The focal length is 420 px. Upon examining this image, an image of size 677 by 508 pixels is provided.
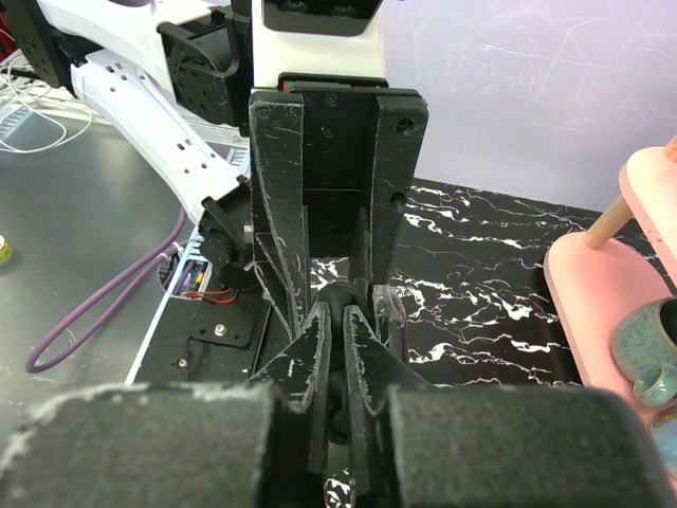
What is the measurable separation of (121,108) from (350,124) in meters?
0.335

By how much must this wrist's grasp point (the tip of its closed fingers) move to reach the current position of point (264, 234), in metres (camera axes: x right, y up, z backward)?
(-0.038, 0.032, -0.061)

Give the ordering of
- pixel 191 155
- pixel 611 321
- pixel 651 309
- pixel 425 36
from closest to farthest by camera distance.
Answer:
pixel 191 155
pixel 651 309
pixel 611 321
pixel 425 36

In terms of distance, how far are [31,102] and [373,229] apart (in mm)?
790

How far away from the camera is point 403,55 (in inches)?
23.51

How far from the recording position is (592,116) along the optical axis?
628 millimetres

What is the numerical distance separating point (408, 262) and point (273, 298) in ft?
1.319

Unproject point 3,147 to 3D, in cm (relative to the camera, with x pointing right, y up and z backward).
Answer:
(-51.8, 16.9, -62.7)

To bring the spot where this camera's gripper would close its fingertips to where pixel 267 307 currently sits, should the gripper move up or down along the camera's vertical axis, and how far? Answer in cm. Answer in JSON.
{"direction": "down", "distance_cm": 4.2}

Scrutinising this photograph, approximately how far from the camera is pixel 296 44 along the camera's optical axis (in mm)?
173

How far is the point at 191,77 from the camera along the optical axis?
0.927ft

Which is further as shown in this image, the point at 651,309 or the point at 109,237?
the point at 109,237

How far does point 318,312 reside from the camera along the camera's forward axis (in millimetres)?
134

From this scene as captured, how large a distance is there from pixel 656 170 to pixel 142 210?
0.660 m

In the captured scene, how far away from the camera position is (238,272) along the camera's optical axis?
47.3 cm

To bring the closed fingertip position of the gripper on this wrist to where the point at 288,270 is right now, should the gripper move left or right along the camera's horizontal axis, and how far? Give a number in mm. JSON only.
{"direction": "left", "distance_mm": 22}

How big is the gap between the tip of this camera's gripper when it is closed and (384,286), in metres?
0.024

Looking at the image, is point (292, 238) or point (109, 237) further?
point (109, 237)

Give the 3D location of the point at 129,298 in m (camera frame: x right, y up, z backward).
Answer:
(-0.261, -0.049, -0.504)

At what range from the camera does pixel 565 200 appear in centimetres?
75.4

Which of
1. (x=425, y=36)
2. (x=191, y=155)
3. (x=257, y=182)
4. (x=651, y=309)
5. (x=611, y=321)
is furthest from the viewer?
(x=425, y=36)

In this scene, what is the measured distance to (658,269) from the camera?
0.648 metres

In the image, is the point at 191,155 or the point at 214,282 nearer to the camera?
the point at 191,155

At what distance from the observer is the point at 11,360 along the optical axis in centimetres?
44.1

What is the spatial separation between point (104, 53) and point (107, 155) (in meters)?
0.272

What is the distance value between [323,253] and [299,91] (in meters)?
0.090

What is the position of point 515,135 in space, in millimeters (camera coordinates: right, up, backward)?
(282, 199, -671)
